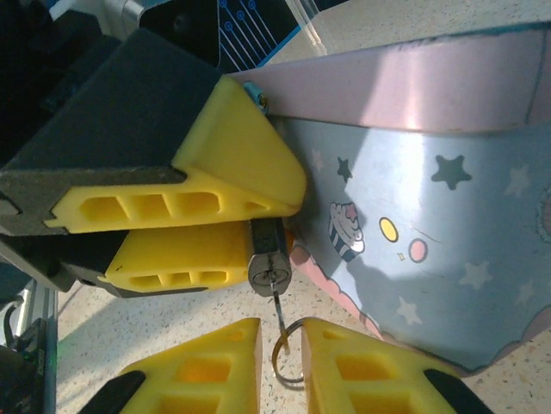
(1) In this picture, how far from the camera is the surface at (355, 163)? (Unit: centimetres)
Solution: roughly 8.1 centimetres
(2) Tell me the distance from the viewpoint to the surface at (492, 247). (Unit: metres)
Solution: roughly 0.064 metres
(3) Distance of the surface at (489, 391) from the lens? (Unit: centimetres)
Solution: roughly 12.7 centimetres
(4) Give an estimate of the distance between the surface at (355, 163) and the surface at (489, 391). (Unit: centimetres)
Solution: roughly 11.1 centimetres
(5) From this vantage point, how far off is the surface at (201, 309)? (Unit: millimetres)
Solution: roughly 262 millimetres
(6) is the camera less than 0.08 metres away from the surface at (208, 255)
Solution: no
